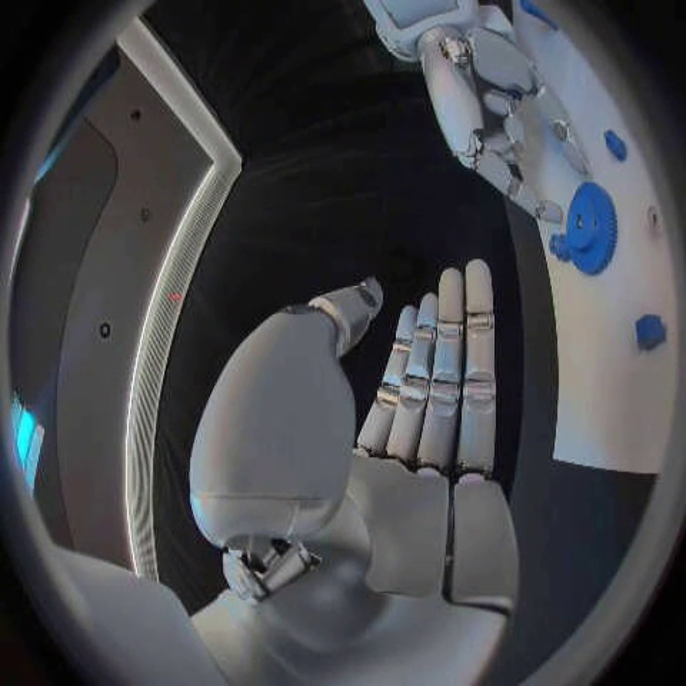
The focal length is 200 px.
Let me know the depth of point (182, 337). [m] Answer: Approximately 0.939 meters.
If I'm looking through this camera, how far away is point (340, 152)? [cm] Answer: That's 85.1 centimeters.
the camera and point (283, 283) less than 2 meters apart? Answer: yes
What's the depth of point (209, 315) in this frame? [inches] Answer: Approximately 34.5 inches.
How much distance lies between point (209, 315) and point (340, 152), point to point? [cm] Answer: Close to 98.5 centimeters.
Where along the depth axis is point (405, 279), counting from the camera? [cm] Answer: Its depth is about 60.4 centimeters.
